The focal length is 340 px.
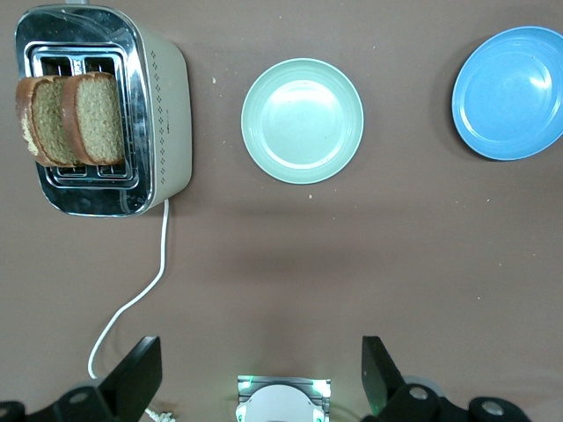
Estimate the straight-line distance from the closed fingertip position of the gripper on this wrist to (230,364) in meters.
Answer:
0.613

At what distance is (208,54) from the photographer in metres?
0.551

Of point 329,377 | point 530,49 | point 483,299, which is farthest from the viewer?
point 329,377

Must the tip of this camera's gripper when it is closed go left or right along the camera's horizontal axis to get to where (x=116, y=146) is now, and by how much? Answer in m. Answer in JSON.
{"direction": "left", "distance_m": 0.203}

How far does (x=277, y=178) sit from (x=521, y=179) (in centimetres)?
42.2

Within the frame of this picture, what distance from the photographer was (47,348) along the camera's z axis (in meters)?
0.719

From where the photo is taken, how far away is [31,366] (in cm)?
73.3

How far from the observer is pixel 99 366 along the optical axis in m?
0.727

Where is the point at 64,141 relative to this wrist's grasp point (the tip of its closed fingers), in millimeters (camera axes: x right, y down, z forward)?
(-259, -153, 249)

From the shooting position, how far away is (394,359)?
69.4 centimetres

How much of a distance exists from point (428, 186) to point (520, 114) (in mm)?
180

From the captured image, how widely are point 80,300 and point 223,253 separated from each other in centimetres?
31.5

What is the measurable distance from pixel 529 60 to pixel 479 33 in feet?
0.287

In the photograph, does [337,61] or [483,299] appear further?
[483,299]

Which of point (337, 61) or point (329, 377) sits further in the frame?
point (329, 377)

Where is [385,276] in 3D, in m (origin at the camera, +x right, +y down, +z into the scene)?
(0.192, 0.117, 0.645)

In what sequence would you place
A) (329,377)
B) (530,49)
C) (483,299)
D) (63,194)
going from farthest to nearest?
(329,377)
(483,299)
(530,49)
(63,194)

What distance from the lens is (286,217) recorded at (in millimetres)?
621

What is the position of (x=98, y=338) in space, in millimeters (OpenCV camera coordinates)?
(-387, 259, 705)

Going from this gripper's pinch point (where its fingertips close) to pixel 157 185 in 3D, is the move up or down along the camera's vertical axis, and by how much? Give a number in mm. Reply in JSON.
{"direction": "up", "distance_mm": 100}

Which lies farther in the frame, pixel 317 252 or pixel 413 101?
pixel 317 252

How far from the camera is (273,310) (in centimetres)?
67.4

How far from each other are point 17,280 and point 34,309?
0.226 feet

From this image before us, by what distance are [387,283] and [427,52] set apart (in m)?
0.407

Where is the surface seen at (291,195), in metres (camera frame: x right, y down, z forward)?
(0.013, -0.034, 0.610)

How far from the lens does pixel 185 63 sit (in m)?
0.537

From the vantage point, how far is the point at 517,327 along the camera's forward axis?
26.11 inches
